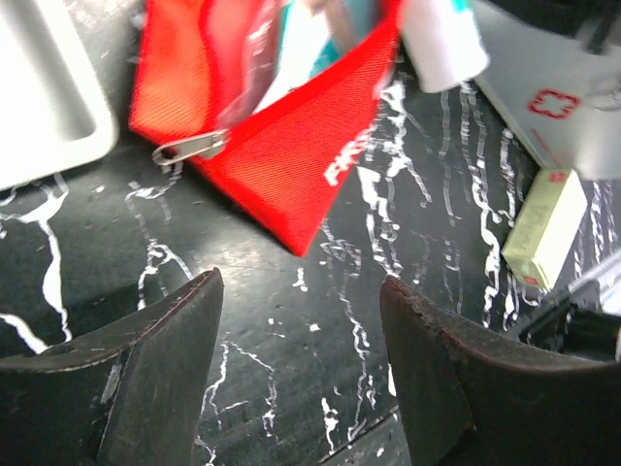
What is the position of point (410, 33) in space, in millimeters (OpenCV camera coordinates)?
(71, -134, 250)

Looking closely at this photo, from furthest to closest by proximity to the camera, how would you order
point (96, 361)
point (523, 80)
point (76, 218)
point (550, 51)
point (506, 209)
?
1. point (506, 209)
2. point (523, 80)
3. point (550, 51)
4. point (76, 218)
5. point (96, 361)

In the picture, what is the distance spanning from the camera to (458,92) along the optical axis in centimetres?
31.7

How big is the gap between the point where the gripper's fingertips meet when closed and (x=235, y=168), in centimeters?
6.2

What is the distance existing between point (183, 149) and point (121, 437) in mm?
109

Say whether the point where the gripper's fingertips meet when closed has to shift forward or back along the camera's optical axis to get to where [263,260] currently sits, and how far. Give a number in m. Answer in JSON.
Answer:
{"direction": "forward", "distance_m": 0.075}

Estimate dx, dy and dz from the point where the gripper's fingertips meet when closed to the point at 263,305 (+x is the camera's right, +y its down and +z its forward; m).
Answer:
(-0.022, 0.023, 0.078)

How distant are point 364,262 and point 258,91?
13.9 centimetres

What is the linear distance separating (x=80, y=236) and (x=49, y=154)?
48mm

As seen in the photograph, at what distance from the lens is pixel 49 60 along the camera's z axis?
15.4 cm

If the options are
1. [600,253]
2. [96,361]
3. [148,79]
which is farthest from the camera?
[600,253]

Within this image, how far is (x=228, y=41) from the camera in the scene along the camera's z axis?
0.177 meters

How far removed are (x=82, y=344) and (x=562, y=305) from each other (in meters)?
0.532

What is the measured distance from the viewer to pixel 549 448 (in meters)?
0.051

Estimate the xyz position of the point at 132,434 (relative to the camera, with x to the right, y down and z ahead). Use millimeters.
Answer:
(-34, 39, 74)

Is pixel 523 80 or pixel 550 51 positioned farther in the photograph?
pixel 523 80

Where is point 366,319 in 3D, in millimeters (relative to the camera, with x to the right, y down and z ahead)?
(46, 61, 276)

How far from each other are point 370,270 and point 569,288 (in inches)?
14.02

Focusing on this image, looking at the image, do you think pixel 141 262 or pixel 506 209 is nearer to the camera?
pixel 141 262

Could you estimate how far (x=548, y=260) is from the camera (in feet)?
1.181

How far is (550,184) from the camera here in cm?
38.0

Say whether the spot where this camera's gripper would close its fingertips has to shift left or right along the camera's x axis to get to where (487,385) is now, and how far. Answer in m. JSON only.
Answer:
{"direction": "right", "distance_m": 0.032}

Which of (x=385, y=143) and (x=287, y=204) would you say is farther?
(x=385, y=143)

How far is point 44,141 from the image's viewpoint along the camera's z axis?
0.518 ft

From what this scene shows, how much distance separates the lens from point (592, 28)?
14.7 centimetres

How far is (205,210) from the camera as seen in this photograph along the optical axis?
0.202 metres
